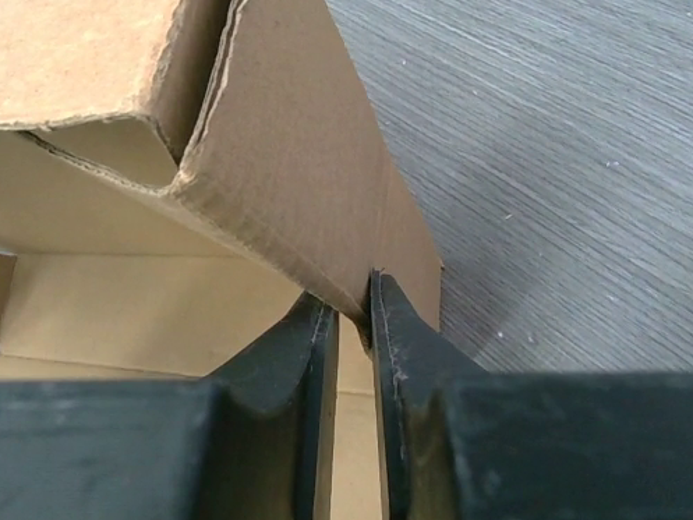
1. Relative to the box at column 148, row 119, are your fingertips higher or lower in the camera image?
lower
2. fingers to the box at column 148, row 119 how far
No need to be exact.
0.09 m
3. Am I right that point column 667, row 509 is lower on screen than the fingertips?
yes
